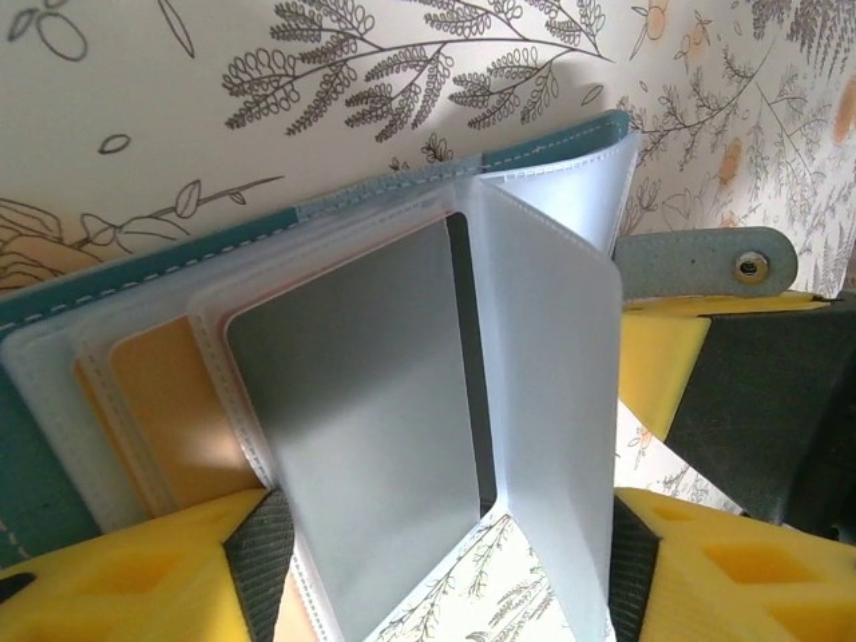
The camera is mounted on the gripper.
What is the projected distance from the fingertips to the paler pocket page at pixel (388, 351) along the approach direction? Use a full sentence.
The remaining forward travel before the fingers are even with the paler pocket page at pixel (388, 351) is 2.2 cm.

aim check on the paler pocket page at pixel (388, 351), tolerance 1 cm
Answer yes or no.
No.

